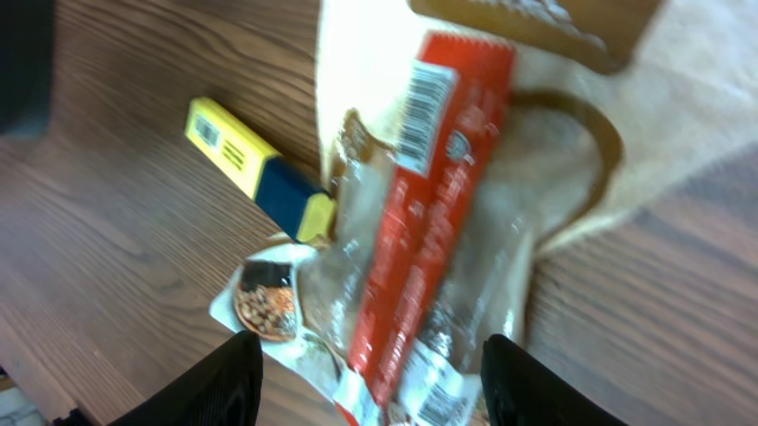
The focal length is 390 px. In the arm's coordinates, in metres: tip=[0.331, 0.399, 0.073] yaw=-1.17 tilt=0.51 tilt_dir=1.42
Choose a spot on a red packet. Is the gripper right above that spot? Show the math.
Red packet: pixel (462, 71)
Where the gripper would land: (419, 303)
Gap right in the picture ~ 0.010 m
Gap up in the picture ~ 0.072 m
Picture right, in the arm's axes = (cos(yaw), sin(yaw)) = (cos(-1.17), sin(-1.17)) = (0.390, -0.921)
Picture up, in the arm's axes = (-sin(yaw), cos(yaw)) = (0.921, 0.390)
Move = gap right * picture right + gap up * picture up = 0.010 * (0.390, -0.921) + 0.072 * (0.921, 0.390) = (0.070, 0.019) m
Target = tip + move = (0.331, 0.399) + (0.070, 0.019) = (0.401, 0.418) m
Length of the move = sqrt(0.070**2 + 0.019**2) = 0.073 m
Lined up (within 0.02 m)? 0.073 >= 0.02, so no
